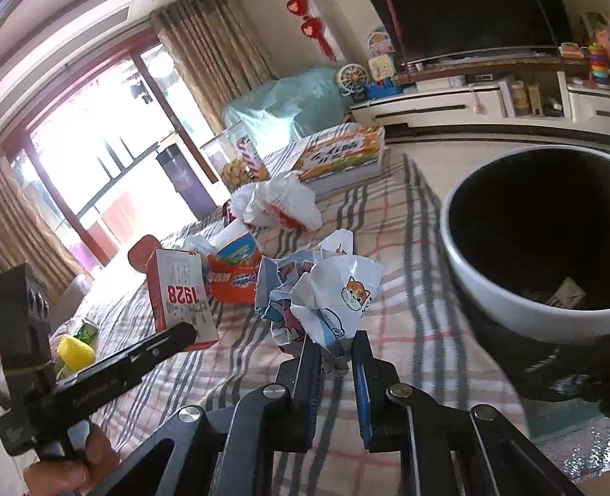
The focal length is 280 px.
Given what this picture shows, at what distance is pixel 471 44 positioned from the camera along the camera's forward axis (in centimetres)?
106.9

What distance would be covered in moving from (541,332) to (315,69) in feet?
7.96

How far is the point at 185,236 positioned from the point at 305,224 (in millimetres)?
434

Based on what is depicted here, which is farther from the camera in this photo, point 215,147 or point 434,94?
point 434,94

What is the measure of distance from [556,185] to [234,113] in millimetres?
2452

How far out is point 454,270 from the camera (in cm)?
15.9

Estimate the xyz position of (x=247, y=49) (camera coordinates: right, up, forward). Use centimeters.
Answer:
(-64.1, 205.1, 230.0)

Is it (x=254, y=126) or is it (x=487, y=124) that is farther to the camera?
(x=254, y=126)

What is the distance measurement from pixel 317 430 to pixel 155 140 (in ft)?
13.31

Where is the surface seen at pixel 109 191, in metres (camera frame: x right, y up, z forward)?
(-2.641, 0.793, 3.018)

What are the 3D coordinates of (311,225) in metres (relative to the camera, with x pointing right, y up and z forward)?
(0.007, 0.024, 0.301)

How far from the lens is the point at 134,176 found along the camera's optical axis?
3207 mm

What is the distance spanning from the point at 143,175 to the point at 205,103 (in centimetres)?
171.0

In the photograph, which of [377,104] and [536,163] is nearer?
[536,163]

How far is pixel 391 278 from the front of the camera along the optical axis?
0.621 ft

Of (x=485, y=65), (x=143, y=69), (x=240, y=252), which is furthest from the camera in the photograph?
(x=143, y=69)

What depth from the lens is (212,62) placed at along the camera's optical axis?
2.13 m

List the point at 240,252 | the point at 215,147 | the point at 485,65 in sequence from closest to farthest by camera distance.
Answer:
the point at 240,252 → the point at 215,147 → the point at 485,65

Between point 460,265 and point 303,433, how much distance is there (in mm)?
132

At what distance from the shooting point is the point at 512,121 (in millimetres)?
1083

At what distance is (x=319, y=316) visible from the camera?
112 mm

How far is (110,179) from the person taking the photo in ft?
9.86

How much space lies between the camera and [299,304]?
0.12 meters
